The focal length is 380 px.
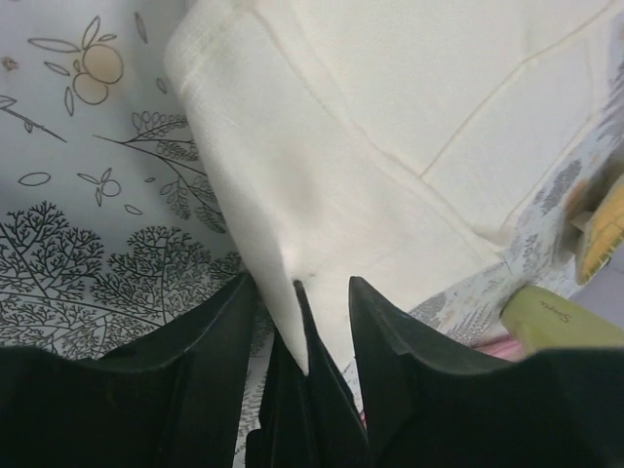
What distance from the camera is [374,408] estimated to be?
98 mm

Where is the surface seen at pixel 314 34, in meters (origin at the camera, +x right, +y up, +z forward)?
(0.004, 0.070, 0.132)

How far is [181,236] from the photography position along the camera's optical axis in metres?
0.14

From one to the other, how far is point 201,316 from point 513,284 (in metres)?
0.45

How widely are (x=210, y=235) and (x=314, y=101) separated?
0.07 metres

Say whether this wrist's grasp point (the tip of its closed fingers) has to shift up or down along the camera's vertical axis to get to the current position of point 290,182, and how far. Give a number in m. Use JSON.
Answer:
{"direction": "up", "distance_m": 0.041}

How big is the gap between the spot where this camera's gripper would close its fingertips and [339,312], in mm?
92

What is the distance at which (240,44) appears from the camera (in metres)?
0.12

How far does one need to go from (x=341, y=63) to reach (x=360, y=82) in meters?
0.01

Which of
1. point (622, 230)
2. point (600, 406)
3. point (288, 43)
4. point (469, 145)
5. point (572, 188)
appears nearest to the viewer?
point (600, 406)

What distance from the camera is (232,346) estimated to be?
0.360ft

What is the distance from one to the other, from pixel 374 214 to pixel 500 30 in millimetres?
110

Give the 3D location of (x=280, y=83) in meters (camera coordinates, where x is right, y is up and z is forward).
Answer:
(-0.008, 0.054, 0.134)

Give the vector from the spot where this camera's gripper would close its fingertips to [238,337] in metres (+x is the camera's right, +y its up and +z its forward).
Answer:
(-0.019, -0.013, -0.030)

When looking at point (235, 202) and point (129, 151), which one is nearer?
point (129, 151)

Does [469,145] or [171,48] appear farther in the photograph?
[469,145]

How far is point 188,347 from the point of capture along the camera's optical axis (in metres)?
0.08

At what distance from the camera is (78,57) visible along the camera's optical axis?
0.10m

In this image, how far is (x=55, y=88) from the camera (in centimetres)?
9.8

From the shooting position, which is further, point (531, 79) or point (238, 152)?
point (531, 79)

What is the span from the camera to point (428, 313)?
337 mm

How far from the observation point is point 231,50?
0.12 m

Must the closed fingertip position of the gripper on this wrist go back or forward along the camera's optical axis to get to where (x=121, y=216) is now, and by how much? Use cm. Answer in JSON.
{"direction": "back", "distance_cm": 2.3}

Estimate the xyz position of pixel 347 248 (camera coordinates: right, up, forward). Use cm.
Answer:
(2.3, -0.6, 20.4)

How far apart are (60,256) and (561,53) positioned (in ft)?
0.96

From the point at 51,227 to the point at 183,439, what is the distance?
8.3cm

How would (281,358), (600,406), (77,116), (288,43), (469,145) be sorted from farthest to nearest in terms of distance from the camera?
(469,145) > (281,358) > (288,43) > (77,116) > (600,406)
